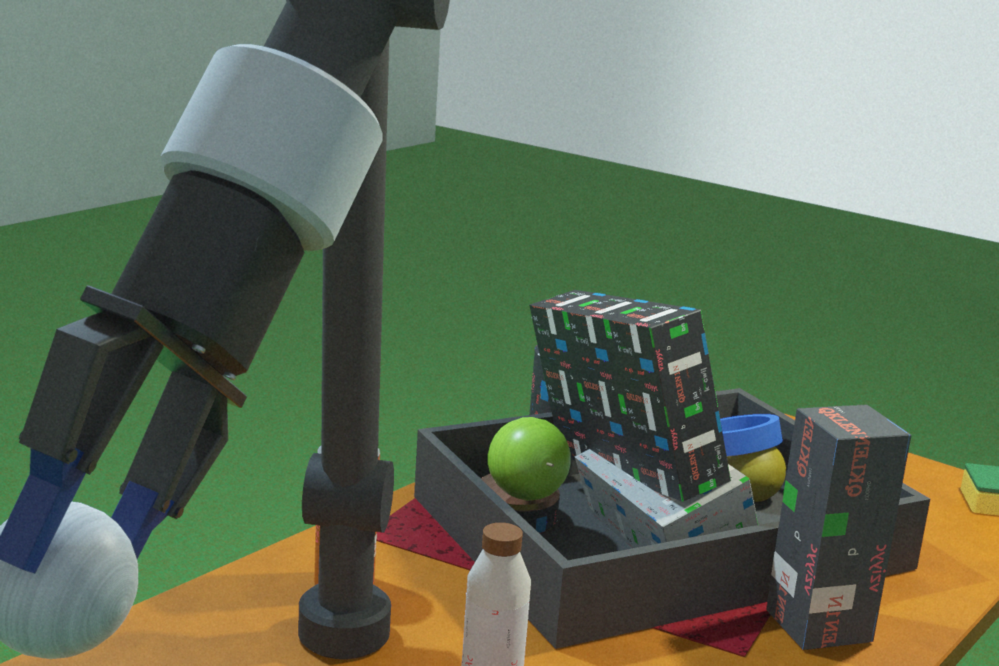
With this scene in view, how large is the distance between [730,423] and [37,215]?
394.3 centimetres

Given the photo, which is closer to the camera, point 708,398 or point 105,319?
point 105,319

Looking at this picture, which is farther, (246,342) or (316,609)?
(316,609)

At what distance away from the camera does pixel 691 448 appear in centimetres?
115.5

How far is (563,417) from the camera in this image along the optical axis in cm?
131.6

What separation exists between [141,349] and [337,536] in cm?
57.6

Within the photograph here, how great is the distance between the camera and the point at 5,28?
14.715 ft

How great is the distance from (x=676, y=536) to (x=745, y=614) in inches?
3.59

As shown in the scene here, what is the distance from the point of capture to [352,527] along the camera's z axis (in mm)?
1014

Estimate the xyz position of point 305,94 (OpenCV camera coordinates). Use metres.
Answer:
(-0.073, -0.090, 0.488)

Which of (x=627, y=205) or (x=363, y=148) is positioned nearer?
(x=363, y=148)

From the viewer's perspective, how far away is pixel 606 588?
107.5cm

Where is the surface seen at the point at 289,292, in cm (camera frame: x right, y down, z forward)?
(-67.3, -12.9, 413.3)

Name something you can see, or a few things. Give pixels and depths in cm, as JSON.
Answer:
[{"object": "box", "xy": [634, 388], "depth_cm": 117.4}]

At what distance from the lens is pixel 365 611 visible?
1043mm

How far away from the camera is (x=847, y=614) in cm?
109.5

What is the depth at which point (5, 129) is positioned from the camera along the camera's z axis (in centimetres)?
458.2

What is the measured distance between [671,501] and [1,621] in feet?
2.626
